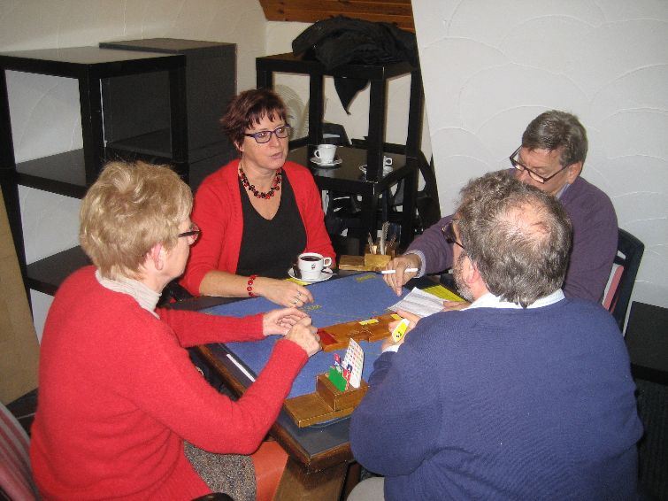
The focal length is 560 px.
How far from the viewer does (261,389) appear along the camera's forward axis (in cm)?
123

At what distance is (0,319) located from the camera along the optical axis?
2.26 meters

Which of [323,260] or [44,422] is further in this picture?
[323,260]

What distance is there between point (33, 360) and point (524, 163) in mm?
2178

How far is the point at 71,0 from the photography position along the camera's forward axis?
2.39 m

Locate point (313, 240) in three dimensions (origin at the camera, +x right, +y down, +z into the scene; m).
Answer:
(-0.08, -0.04, 2.31)

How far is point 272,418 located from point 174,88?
5.70ft

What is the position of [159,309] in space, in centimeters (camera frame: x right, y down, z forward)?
(-50, 17, 160)

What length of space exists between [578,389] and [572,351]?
0.07 metres

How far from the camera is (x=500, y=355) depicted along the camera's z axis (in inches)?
38.6

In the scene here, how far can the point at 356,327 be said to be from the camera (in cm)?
153

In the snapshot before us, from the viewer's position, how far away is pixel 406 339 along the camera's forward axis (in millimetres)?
1097

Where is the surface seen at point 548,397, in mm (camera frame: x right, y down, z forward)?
(376, 258, 974)

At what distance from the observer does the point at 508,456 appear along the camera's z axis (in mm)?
964

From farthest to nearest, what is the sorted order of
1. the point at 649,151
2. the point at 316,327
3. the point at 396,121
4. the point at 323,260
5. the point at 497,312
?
the point at 396,121 > the point at 649,151 > the point at 323,260 > the point at 316,327 > the point at 497,312

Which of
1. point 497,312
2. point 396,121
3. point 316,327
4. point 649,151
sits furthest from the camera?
point 396,121

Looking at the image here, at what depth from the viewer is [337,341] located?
1468 mm

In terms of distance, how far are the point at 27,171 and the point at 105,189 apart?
4.46 ft

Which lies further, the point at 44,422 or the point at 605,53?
the point at 605,53

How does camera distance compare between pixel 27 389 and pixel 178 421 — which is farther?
pixel 27 389

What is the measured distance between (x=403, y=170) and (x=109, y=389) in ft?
6.58

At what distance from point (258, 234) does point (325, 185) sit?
570 millimetres

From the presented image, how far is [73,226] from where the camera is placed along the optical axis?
2689 mm
